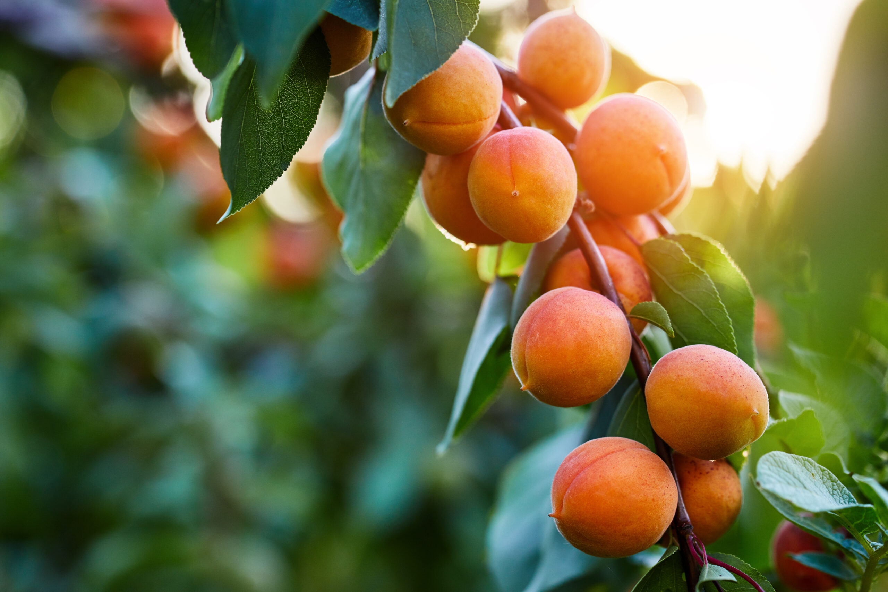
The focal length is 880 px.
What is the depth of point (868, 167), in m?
0.198
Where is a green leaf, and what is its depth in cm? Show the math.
Pixel: (368, 173)
Endpoints: (368, 70), (368, 265)
Size in pixels = 265 − 70 = 195 px
Actual size ≈ 8.5 cm
Depth = focal length × actual size ÷ size in pixels = 880 × 8.5 ÷ 195 = 38.4 cm
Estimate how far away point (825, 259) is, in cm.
19.2
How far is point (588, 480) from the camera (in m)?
0.297
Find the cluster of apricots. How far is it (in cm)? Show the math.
Pixel: (570, 302)
Endpoints: (472, 45), (708, 542)
Size in pixels = √((708 − 472)² + (542 − 45)²) = 550 px
Actual size ≈ 20.2 cm
Depth = focal length × actual size ÷ size in pixels = 880 × 20.2 ÷ 550 = 32.3 cm
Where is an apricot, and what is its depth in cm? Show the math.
Pixel: (613, 497)
Endpoints: (552, 500), (677, 495)
Size in pixels = √((677 − 552)² + (500 − 495)²) = 125 px
Actual size ≈ 4.2 cm
Depth = focal length × actual size ÷ size in pixels = 880 × 4.2 ÷ 125 = 29.6 cm
